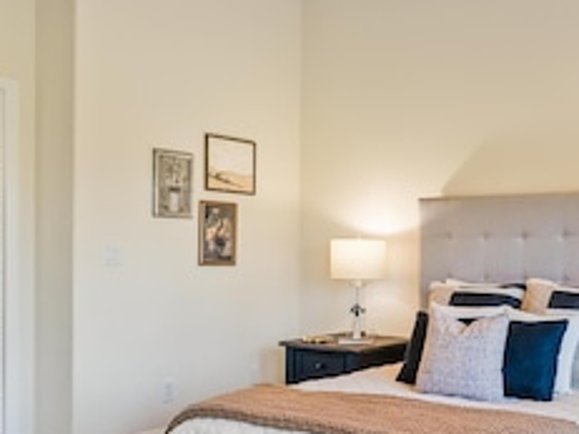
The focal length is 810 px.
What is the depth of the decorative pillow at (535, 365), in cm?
350.4
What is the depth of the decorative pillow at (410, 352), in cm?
400.8
